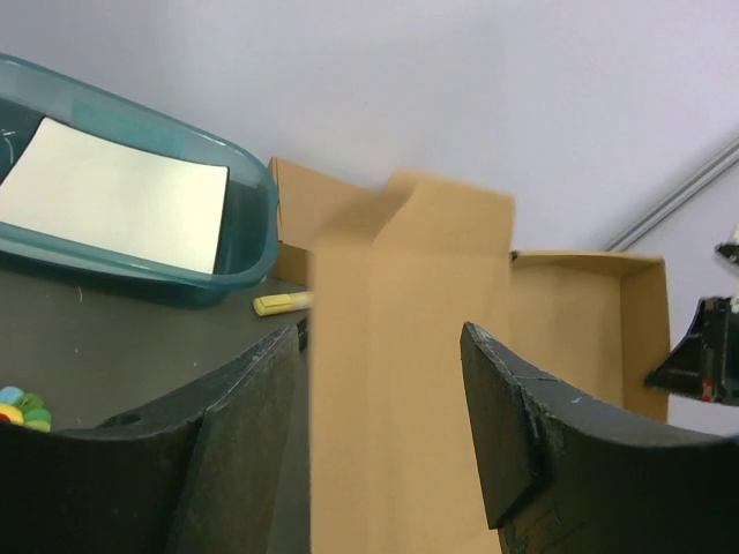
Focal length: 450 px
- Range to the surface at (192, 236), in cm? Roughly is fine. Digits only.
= 50
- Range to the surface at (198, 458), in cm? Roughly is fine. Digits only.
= 7
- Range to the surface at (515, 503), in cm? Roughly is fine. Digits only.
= 9
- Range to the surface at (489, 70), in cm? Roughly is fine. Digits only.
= 65
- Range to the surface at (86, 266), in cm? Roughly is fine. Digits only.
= 40
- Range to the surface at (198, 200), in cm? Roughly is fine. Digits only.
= 54
